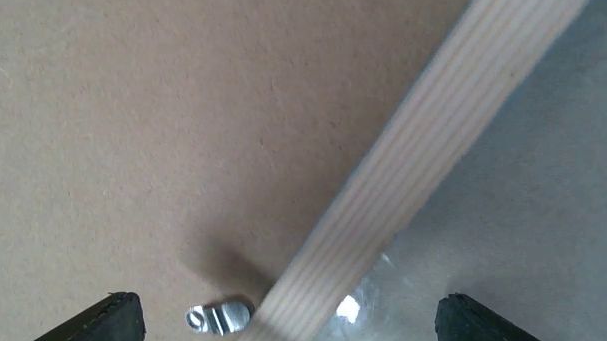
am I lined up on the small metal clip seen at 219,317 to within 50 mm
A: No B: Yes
B: Yes
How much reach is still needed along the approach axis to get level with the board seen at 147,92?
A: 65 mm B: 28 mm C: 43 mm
C: 43 mm
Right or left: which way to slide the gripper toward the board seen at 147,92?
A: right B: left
B: left
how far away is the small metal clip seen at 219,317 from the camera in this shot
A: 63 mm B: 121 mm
B: 121 mm
